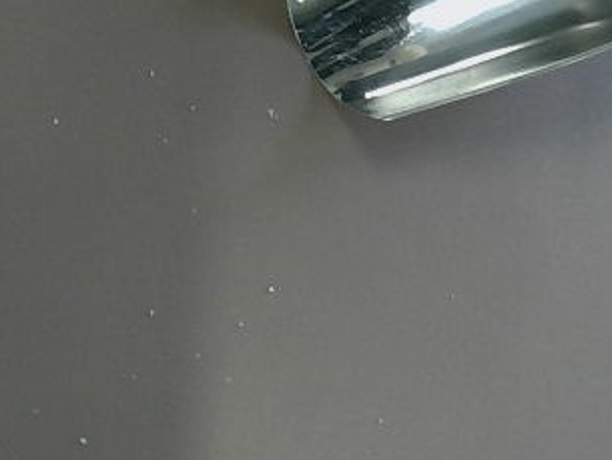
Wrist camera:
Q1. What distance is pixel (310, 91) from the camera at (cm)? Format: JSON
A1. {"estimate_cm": 33.4}

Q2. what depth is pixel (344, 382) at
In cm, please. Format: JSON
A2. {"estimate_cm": 34.0}

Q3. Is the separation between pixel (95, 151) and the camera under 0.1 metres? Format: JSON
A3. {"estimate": false}

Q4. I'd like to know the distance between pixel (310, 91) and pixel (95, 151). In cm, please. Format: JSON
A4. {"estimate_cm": 7.9}

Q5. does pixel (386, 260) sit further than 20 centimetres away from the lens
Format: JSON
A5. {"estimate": true}

